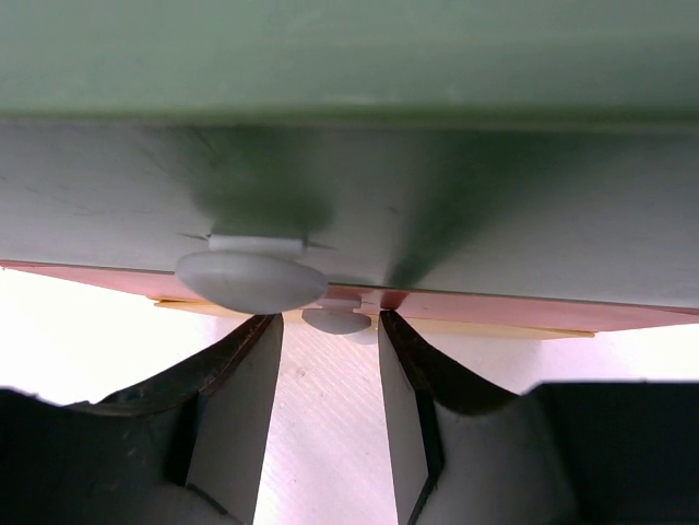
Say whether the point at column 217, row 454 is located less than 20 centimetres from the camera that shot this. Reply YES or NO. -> YES
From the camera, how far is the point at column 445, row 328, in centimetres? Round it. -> 23 centimetres
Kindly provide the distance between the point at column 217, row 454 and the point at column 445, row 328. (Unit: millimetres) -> 170 millimetres
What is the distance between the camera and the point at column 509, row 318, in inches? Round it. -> 5 inches
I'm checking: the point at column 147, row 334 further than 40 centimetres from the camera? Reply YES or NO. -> NO
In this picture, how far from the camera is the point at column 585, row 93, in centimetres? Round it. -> 4 centimetres
